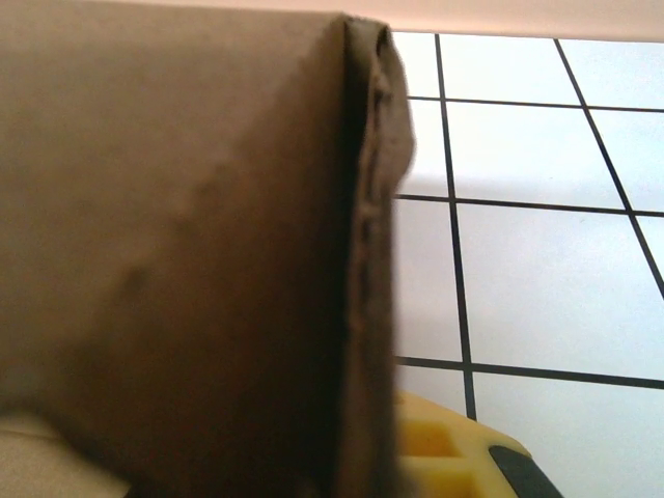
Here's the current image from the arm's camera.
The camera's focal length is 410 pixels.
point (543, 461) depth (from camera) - 6.1 in
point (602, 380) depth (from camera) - 6.9 in
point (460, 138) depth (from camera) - 10.6 in
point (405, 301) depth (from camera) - 7.8 in
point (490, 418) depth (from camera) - 6.5 in
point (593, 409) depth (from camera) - 6.6 in
